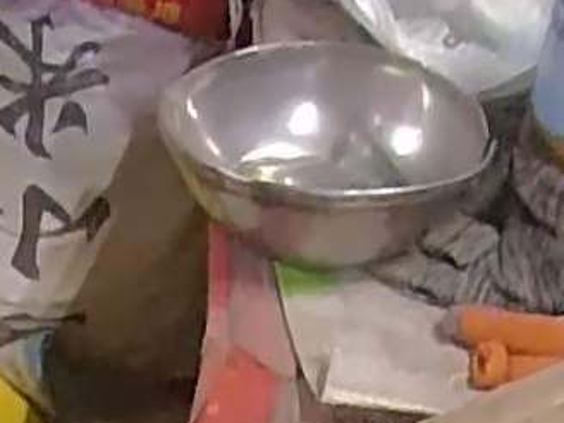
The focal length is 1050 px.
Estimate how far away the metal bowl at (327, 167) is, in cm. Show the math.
Edges: (162, 141), (496, 141)
Physical size ≈ 16.0 cm
Apparent size = 496 - 162 = 334 px
Depth = focal length · physical size / apparent size = 1050 · 16.0 / 334 = 50.3 cm
